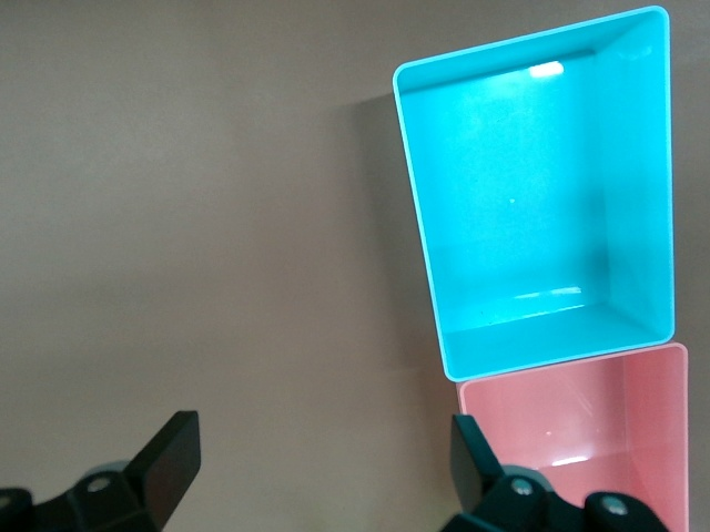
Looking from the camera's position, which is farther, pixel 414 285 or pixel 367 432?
pixel 367 432

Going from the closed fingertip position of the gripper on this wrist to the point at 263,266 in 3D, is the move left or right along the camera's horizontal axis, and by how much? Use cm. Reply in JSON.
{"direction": "left", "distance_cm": 10.6}

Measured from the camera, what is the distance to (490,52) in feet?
1.28

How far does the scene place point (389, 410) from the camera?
586 millimetres

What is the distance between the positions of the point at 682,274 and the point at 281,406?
1.785ft

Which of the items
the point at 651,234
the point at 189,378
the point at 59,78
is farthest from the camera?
the point at 189,378

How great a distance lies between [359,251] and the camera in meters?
0.53

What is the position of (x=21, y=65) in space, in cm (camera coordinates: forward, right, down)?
(47.7, -37.6, -22.6)

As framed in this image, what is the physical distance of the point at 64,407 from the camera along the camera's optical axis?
589 mm

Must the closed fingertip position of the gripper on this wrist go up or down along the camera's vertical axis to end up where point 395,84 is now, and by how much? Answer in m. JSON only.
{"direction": "up", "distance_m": 0.224}

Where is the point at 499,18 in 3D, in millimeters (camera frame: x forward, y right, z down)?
(460, 153, -270)

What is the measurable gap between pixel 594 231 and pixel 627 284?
2.87 inches

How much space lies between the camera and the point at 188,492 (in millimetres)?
625

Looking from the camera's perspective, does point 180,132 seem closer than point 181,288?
Yes

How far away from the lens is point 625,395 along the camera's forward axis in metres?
0.57

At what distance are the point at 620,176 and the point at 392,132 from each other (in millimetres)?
258

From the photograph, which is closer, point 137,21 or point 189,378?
point 137,21

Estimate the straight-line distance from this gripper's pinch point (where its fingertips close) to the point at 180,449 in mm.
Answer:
54

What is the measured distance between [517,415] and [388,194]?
348 millimetres

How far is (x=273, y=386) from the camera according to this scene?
1.896 ft

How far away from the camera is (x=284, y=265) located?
534mm

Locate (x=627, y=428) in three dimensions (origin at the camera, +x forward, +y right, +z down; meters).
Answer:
(0.585, 0.371, 0.221)

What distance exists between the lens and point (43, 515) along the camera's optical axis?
10.1cm

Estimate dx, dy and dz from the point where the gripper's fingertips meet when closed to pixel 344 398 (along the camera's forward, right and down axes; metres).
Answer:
(0.418, -0.007, 0.118)

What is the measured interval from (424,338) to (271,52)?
15.21 inches

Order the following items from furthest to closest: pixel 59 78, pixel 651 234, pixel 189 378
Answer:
pixel 189 378, pixel 59 78, pixel 651 234

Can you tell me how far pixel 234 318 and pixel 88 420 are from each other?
0.27 m
